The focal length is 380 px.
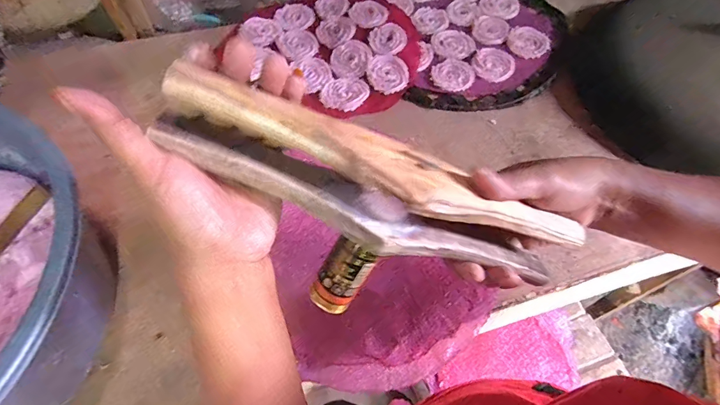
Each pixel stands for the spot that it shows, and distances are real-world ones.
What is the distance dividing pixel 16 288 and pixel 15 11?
0.630 metres

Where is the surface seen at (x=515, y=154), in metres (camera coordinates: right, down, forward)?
(0.243, -0.074, 0.588)

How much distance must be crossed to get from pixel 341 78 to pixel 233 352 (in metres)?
0.524

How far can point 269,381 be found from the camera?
0.242 meters

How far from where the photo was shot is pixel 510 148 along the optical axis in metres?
0.595

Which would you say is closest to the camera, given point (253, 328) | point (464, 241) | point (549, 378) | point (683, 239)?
point (253, 328)

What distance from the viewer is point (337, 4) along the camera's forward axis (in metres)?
0.743

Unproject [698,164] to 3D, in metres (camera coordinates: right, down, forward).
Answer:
(0.605, -0.068, 0.671)

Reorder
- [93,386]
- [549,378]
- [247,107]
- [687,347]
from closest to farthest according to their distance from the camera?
[247,107], [93,386], [549,378], [687,347]

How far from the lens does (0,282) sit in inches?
14.25

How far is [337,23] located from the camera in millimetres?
710

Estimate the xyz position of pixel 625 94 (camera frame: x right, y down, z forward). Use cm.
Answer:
(48.3, -19.6, 68.2)

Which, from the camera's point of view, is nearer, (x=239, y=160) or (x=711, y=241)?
(x=239, y=160)

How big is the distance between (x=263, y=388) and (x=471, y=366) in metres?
0.883

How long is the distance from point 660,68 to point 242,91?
26.97 inches

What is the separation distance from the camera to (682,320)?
135.1 centimetres

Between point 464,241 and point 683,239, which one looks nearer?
point 464,241

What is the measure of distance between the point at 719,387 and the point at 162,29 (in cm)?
198.4

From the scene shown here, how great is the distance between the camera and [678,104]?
0.608m

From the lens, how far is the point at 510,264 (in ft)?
0.911

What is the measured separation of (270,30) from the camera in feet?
2.315

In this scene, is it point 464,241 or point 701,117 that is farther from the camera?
point 701,117

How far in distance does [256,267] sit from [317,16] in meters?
0.645
